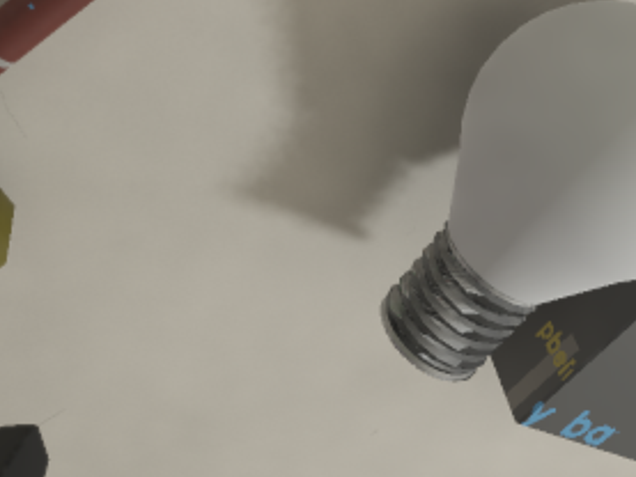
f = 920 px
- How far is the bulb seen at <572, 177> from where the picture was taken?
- 14.6 cm
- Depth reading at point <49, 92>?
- 17.5 cm
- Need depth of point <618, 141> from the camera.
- 14.2 cm
